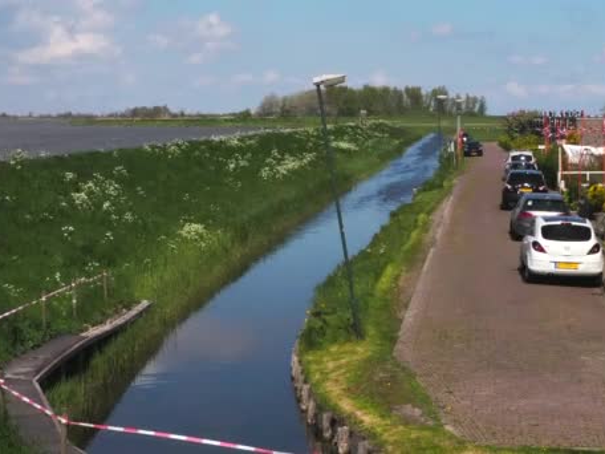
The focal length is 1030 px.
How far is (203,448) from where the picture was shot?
15.2 m

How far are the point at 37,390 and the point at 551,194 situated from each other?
69.7ft

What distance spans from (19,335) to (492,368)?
325 inches

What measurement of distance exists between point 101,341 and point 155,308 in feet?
11.6

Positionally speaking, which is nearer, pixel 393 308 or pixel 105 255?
pixel 393 308

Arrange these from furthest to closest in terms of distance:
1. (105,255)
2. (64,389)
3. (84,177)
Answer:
(84,177) → (105,255) → (64,389)

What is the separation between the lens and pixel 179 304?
82.8 feet

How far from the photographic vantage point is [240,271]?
3122 centimetres

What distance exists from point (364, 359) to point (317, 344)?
1.58 meters

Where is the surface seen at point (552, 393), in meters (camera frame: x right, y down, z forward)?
(3.52, 2.34, 14.38)

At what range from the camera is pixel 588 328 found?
62.1 ft

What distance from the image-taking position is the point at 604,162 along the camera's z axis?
46.1 metres

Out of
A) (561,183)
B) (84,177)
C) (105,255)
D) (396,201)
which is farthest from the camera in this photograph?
(396,201)

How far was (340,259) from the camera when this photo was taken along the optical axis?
33.8 meters

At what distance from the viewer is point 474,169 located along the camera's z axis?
226 feet

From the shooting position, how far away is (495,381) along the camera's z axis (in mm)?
15094

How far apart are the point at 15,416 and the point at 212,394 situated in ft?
15.5

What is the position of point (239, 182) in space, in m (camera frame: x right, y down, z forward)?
(-3.16, -2.23, 51.71)

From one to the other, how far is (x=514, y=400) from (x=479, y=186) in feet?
133

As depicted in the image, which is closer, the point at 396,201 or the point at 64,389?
the point at 64,389

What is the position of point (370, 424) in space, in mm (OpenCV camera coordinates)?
(881, 2539, 13225)

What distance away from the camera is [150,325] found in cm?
2257

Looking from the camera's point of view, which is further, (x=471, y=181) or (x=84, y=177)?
(x=471, y=181)
